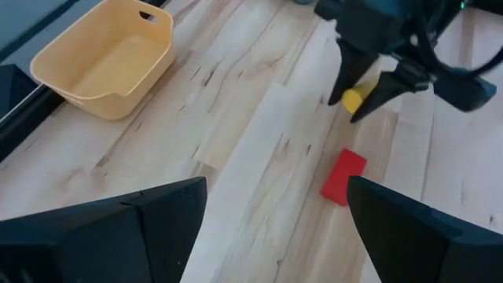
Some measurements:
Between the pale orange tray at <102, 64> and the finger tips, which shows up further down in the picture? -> the finger tips
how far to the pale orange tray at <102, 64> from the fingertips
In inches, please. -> 13.5
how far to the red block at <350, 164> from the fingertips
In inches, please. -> 8.0
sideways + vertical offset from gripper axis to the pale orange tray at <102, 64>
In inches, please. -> 8.6 to the left and 1.6 up
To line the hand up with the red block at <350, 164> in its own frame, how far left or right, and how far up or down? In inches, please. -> 3.8 to the right and 2.5 down
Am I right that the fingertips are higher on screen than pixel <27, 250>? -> yes
